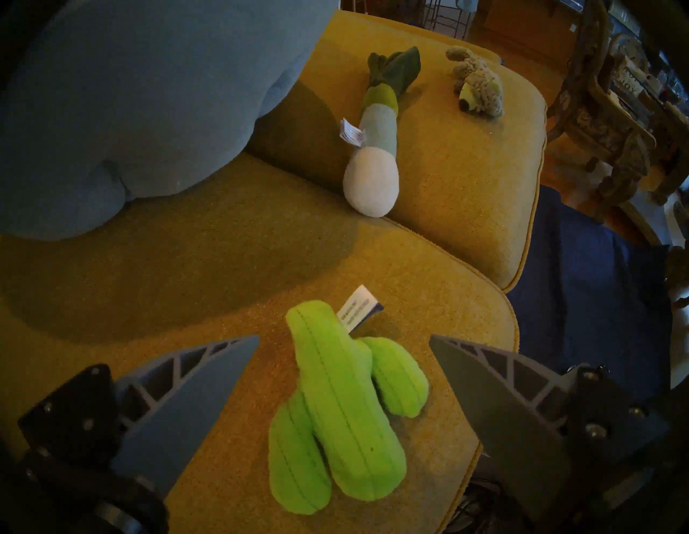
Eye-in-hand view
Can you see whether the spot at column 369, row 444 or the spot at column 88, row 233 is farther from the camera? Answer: the spot at column 88, row 233
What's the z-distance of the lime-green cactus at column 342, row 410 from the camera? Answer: 11.7 centimetres
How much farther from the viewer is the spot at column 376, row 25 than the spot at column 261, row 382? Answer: 34.7 centimetres
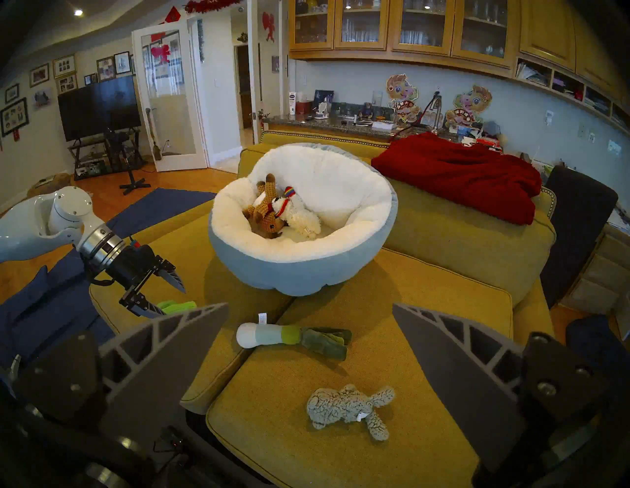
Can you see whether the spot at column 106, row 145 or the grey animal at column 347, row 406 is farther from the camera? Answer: the spot at column 106, row 145
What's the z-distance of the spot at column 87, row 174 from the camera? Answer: 342.7 centimetres
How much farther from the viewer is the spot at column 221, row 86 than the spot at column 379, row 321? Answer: 276.4 centimetres
